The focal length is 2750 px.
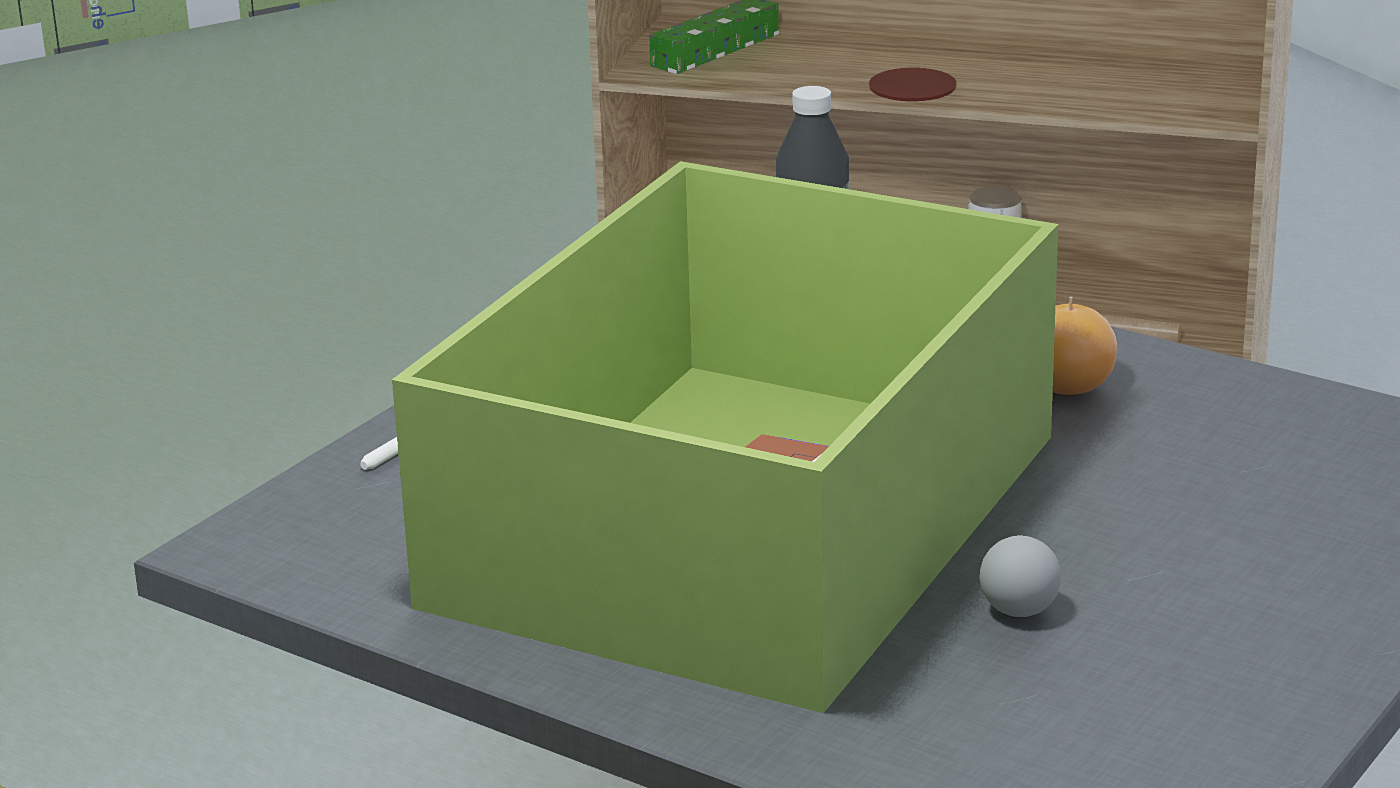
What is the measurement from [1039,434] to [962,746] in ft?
1.261

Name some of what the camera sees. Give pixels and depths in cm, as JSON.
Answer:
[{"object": "ball", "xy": [1020, 576], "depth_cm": 176.0}]

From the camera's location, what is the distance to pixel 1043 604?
177.1cm

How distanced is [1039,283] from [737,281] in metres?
0.257

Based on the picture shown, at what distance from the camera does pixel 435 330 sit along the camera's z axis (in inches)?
163.90

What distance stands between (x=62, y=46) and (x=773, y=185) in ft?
11.758

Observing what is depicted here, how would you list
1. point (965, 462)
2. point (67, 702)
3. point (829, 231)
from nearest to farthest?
point (965, 462) → point (829, 231) → point (67, 702)

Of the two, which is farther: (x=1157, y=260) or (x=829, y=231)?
(x=1157, y=260)

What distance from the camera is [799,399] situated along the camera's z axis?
6.801ft

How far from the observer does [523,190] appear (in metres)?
4.647

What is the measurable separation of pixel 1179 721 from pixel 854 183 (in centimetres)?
193.0

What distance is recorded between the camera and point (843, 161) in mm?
2163

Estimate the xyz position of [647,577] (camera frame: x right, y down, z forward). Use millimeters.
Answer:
(-33, 115, 1717)

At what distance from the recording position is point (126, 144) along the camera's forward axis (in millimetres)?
4887

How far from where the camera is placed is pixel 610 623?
68.78 inches

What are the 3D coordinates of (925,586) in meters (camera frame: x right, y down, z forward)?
(0.150, 0.128, 1.825)

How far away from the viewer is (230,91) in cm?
511.4

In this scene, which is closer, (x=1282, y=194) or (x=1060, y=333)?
(x=1060, y=333)
